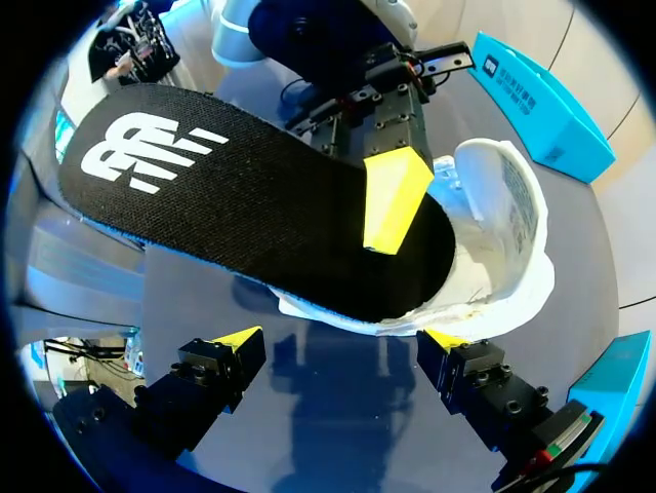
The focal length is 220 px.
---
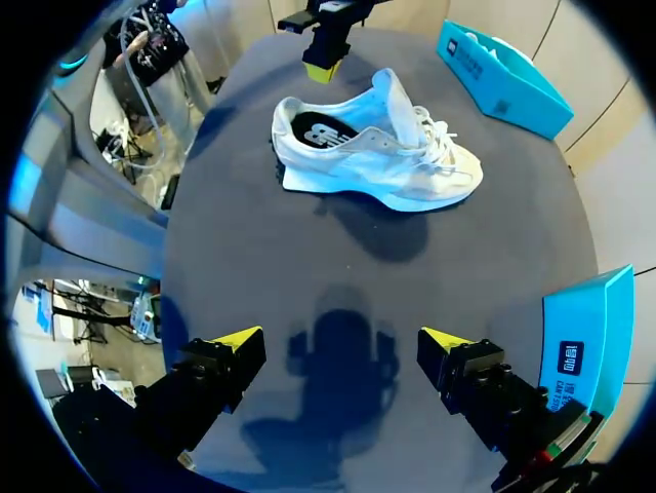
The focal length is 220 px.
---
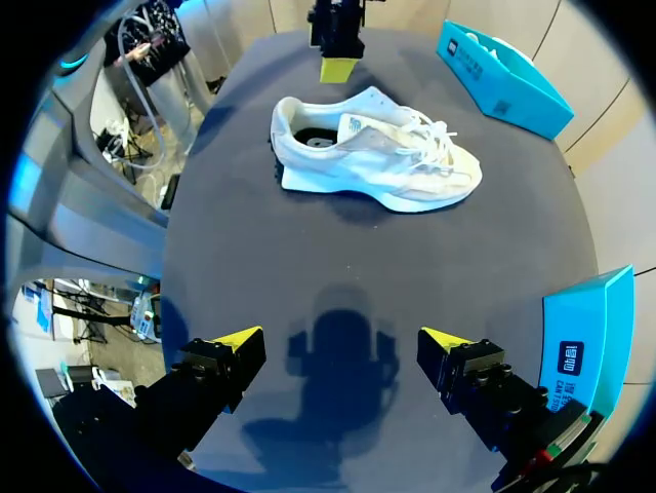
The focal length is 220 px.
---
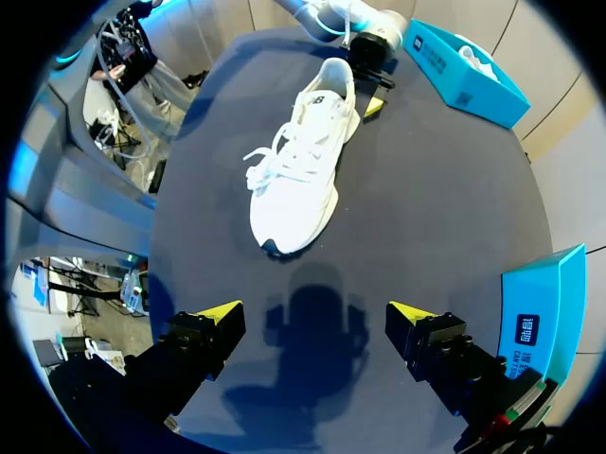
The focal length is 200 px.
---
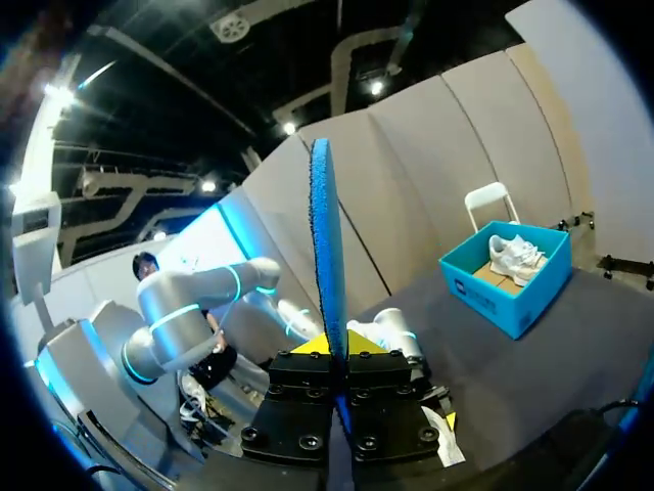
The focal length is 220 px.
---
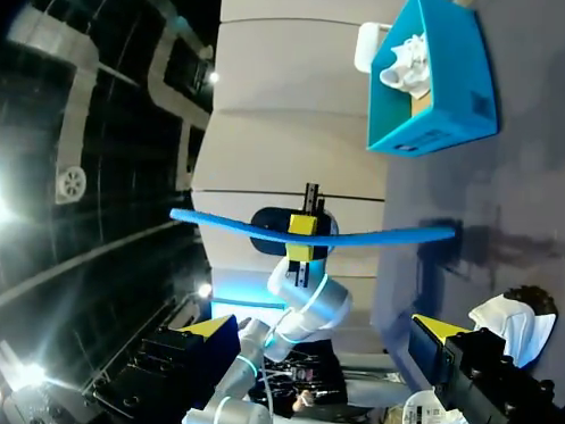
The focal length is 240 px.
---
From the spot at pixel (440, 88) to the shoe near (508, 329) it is 34.0 cm.
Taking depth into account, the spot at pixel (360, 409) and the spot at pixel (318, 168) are 287.6 cm apart.
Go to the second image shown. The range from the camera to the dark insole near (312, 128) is 23.2 cm.
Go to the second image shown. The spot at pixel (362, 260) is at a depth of 26.8 cm.
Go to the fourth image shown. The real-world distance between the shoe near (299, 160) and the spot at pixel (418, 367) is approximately 22.3 cm.
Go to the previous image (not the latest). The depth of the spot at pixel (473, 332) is 49.2 cm.
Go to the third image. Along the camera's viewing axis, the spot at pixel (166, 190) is 76.4 cm out.
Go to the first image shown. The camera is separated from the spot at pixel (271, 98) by 29.9 cm.
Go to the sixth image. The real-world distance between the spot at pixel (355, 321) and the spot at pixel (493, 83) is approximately 214.8 cm.
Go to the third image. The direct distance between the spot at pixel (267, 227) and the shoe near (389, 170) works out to 17.3 cm.
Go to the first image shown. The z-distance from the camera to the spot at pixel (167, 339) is 18.4 cm.
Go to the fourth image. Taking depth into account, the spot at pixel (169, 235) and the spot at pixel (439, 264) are 43.7 cm apart.
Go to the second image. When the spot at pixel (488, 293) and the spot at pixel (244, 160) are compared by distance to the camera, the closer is the spot at pixel (488, 293).
